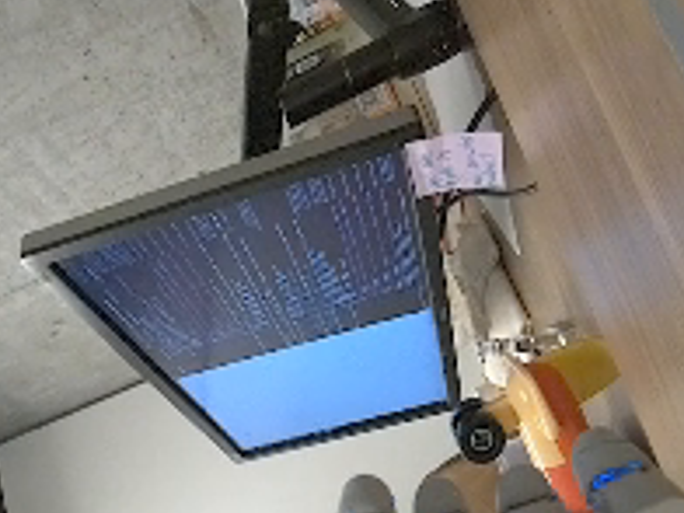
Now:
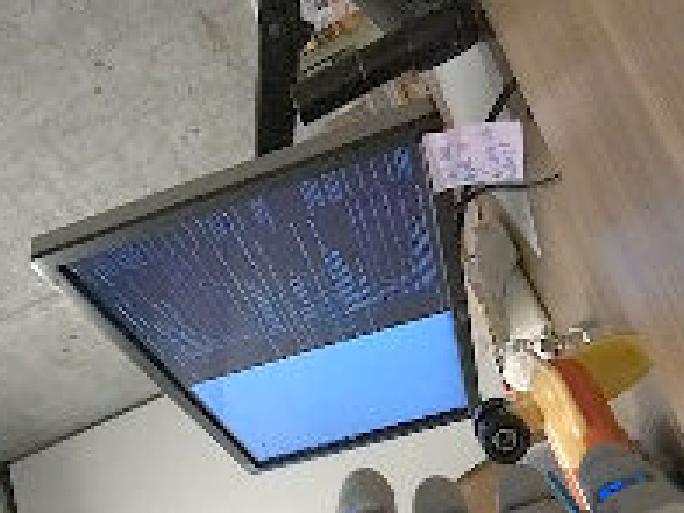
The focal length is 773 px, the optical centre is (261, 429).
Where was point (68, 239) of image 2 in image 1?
[60, 236]
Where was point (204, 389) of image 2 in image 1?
[190, 381]
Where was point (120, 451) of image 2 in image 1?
[104, 436]
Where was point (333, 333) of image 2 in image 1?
[317, 329]
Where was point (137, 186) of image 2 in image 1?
[124, 173]
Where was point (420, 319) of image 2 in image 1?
[403, 316]
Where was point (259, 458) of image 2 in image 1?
[245, 448]
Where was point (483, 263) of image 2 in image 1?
[466, 260]
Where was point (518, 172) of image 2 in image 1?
[497, 180]
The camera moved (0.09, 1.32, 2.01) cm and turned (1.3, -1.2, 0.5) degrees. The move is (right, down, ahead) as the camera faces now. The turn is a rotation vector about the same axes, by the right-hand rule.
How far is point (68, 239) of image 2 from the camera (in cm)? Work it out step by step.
Same point in image 1: (60, 236)
Lens distortion: small, but non-square pixels can throw off triangulation
Estimated depth ≈ 68.7 cm
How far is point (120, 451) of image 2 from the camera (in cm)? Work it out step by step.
Same point in image 1: (104, 436)
Lens distortion: small
Corrected for the turn = (104, 436) rotated by (-1.3, 1.2, -0.5) degrees = (121, 455)
Shift in y = 455 − 451 = 4 px, too small to triangulate
Estimated depth ≈ 256.4 cm
